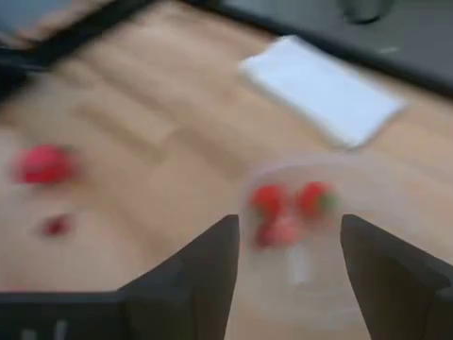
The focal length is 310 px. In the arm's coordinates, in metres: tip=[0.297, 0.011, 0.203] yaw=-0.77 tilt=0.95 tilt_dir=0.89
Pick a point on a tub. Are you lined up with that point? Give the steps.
Tub: pixel (296, 227)
Spot straight below the gripper: (305, 317)
Error right in the picture ≈ -0.004 m
Error up in the picture ≈ 0.091 m
Picture right, in the arm's axes = (cos(yaw), sin(yaw)) = (cos(-0.77), sin(-0.77)) = (0.718, -0.696)
Picture up, in the arm's axes = (-sin(yaw), cos(yaw)) = (0.696, 0.718)
Move = error right × picture right + error up × picture up = -0.004 × (0.718, -0.696) + 0.091 × (0.696, 0.718) = (0.060, 0.068) m
Target = tip + move = (0.297, 0.011) + (0.060, 0.068) = (0.357, 0.079) m
Distance to move = √(0.060² + 0.068²) = 0.091 m
Lined up (within 0.02 m)? 0.091 ≥ 0.02, so no
